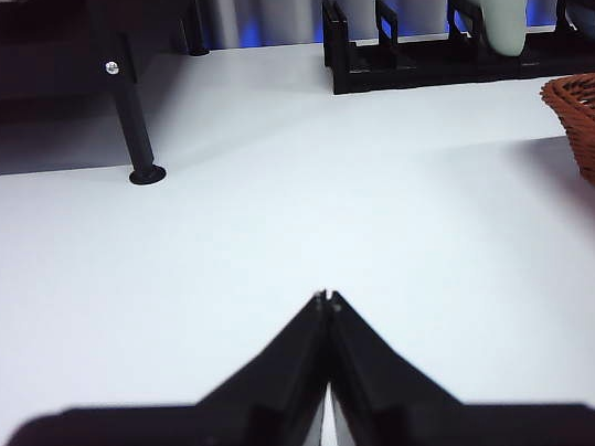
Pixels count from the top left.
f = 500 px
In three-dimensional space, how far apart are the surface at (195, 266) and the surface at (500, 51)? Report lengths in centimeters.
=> That's roughly 42.5 cm.
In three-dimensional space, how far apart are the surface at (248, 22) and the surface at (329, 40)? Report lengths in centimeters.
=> That's roughly 22.8 cm.
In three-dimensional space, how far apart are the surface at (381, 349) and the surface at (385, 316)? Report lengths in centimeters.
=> That's roughly 18.0 cm.
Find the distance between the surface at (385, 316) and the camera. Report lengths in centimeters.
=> Approximately 27.2 cm.
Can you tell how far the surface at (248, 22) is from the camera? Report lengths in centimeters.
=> It's roughly 75.2 cm from the lens.
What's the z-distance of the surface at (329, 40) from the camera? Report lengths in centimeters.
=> It's roughly 57.3 cm from the lens.
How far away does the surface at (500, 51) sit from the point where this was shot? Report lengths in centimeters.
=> Its depth is about 54.1 cm.
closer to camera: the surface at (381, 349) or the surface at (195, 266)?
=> The surface at (381, 349) sits closer.
